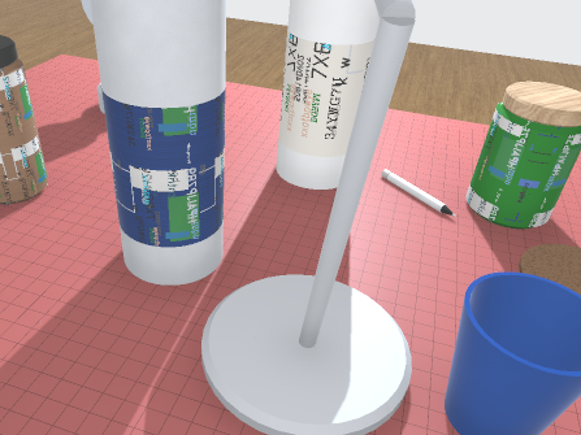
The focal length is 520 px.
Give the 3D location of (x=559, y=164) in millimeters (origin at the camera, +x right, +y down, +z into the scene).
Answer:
(246, -48, 495)

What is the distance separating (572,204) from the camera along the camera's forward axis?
1.943 feet

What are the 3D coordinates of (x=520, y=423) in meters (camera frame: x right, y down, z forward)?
(0.130, 0.117, 0.298)

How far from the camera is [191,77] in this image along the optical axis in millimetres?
333

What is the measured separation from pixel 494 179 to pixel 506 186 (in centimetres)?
1.3

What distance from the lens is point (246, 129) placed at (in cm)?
68.7

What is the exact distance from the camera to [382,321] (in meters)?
0.39

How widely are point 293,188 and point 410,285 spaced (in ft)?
0.59

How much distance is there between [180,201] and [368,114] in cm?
20.4

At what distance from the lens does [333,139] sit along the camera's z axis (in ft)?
1.77

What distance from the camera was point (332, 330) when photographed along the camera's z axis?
0.37 metres

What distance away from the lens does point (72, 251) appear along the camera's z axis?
447 millimetres

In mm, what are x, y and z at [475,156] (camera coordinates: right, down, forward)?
(231, -77, 673)

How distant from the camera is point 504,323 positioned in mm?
345

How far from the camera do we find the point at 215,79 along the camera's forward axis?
1.149ft
